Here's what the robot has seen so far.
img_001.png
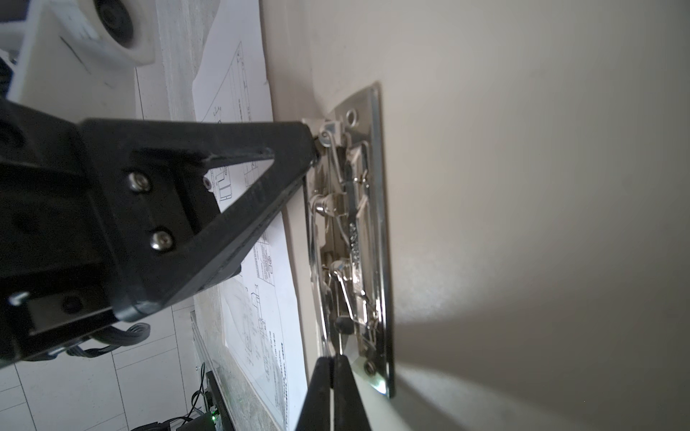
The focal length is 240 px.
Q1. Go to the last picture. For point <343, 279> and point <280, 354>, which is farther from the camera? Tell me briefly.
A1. That's point <280, 354>.

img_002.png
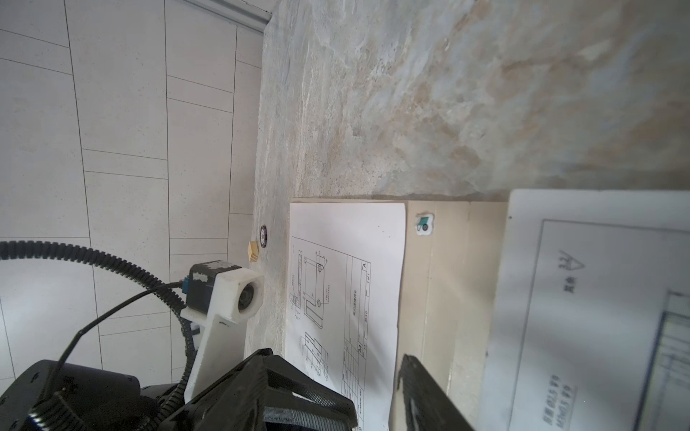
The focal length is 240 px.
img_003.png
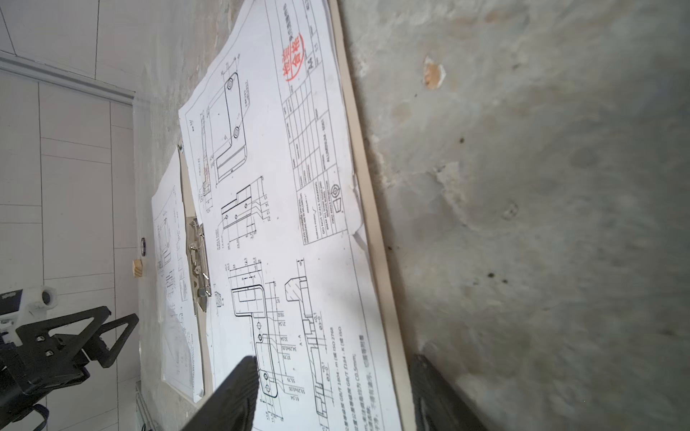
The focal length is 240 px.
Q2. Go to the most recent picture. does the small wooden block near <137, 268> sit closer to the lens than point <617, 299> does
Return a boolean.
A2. false

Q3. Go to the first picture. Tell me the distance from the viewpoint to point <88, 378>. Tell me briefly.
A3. Roughly 0.547 metres from the viewpoint.

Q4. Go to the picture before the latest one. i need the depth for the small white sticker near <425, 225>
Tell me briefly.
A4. Depth: 0.143 metres.

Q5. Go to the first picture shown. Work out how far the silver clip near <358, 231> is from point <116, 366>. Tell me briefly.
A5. Just about 0.776 metres.

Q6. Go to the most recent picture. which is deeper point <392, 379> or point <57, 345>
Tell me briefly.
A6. Point <57, 345> is deeper.

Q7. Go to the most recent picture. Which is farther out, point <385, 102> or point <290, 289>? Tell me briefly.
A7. Point <290, 289> sits farther back.

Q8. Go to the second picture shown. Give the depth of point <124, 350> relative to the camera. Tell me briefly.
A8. Somewhere near 0.573 metres.

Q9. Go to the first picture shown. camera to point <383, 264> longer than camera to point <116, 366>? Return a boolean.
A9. false

